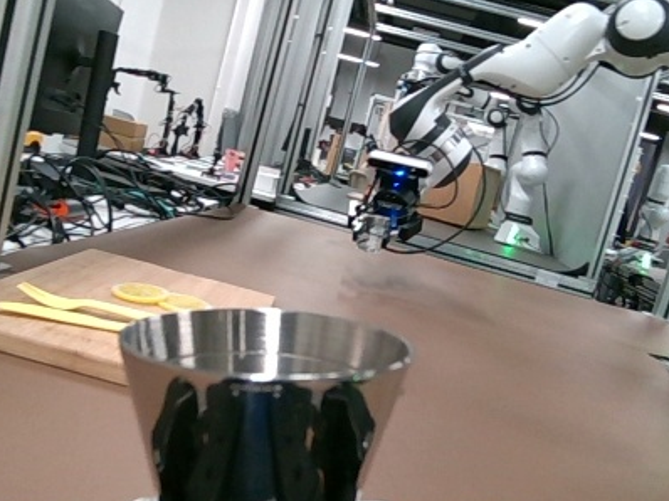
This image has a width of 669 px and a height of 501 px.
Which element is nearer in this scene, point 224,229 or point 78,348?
point 78,348

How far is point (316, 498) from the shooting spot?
9.7 cm

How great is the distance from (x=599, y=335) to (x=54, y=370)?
105.0 centimetres

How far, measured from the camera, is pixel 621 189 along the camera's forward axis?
2.400 meters

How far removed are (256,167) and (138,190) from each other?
19.25 inches

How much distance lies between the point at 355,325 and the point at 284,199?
7.354 ft

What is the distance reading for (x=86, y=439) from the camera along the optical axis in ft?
1.284

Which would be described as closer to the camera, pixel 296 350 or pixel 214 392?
pixel 214 392

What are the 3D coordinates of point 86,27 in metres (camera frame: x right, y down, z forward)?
(-0.519, -0.466, 1.318)

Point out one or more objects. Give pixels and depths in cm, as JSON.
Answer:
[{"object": "cup", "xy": [261, 407], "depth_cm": 9.3}]

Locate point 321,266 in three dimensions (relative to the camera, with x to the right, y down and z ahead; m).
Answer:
(-0.025, 0.028, 1.199)

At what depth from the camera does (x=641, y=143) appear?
2.371 meters

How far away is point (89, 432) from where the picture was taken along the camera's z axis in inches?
15.80

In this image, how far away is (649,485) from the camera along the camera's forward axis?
22.35 inches

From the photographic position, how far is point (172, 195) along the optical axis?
61.37 inches

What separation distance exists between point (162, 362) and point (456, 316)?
3.275ft

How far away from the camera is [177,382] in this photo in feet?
0.313

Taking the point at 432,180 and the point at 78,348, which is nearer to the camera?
the point at 78,348
